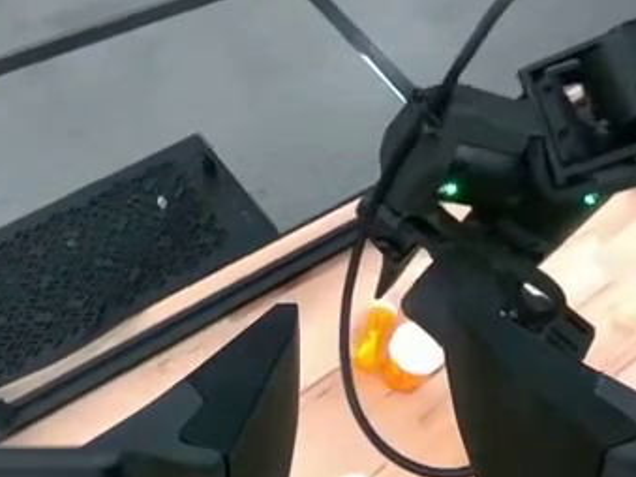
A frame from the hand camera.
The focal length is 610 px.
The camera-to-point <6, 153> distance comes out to 5.4 ft.
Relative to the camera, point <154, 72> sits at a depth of 6.1 ft.
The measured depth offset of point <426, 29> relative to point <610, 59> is 5.9 ft.
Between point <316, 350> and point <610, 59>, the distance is 1.2 ft.
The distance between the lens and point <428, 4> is 7.2 ft.
